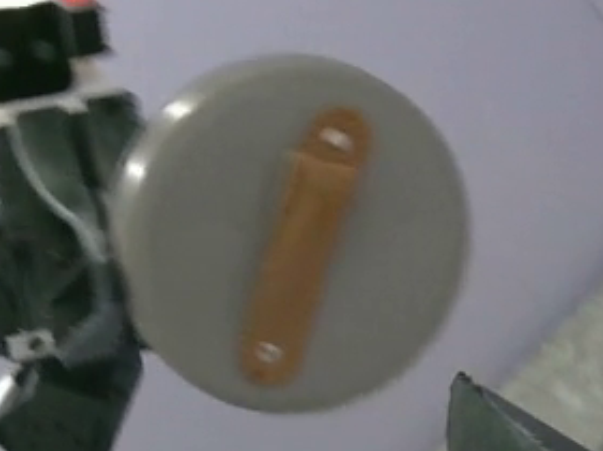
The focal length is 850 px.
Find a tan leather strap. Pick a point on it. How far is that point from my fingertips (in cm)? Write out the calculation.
Where the fingertips would meet: at (211, 399), depth ≈ 14.9 cm
Tan leather strap: at (327, 159), depth ≈ 23.5 cm
Forward = object depth - fingertip depth = 23.5 - 14.9 = 8.6 cm
Right of the fingertips ≈ 2.9 cm
Down from the fingertips ≈ -5.6 cm
Total distance = √(forward² + right² + down²) = √(8.6² + 2.9² + (-5.6)²) = 10.7 cm
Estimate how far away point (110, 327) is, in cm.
28.5
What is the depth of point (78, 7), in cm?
35.3
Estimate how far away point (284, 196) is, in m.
0.238
